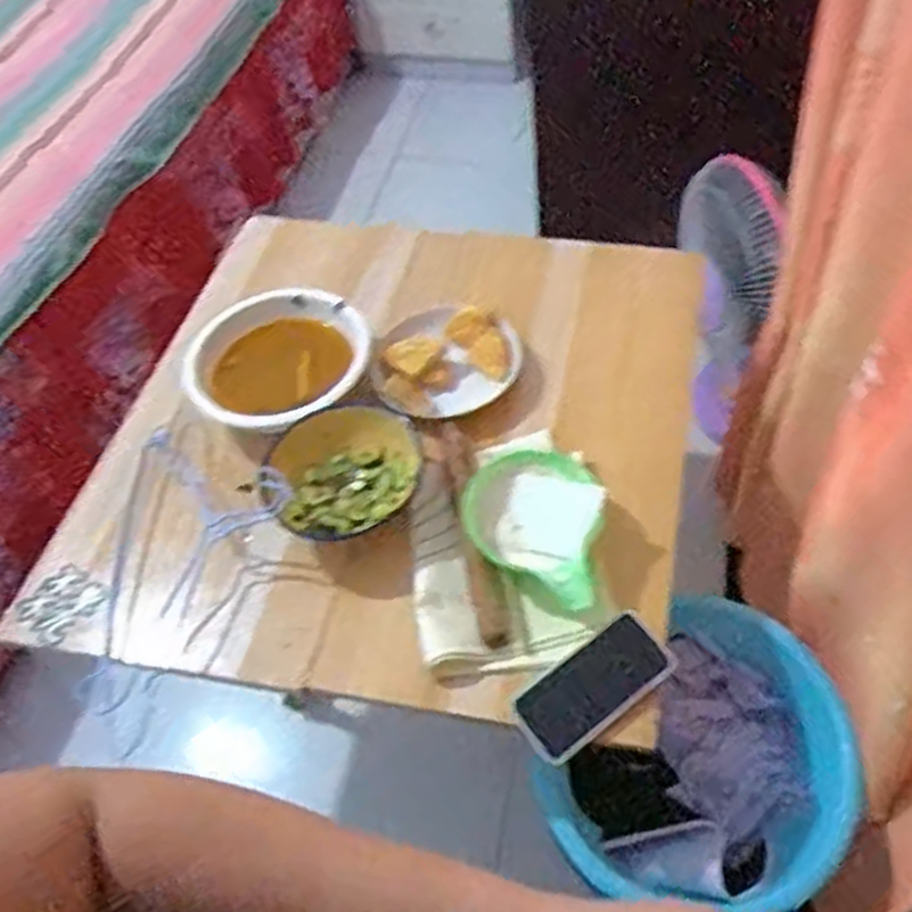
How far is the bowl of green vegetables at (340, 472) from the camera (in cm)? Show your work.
Edge pixels: (260, 474), (419, 474)
Real span parallel to the image plane ≈ 17.6 cm
Span in pixels = 419 - 260 = 159 px
Focal length ≈ 900 px
Depth = focal length * real span / span in pixels = 900 * 17.6 / 159 = 99.6 cm
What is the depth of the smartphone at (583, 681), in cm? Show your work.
Edge pixels: (528, 740), (655, 638)
Real span parallel to the image plane ≈ 15.7 cm
Span in pixels = sqrt((655 - 528)^2 + (740 - 638)^2) = 163 px
Depth = focal length * real span / span in pixels = 900 * 15.7 / 163 = 86.7 cm
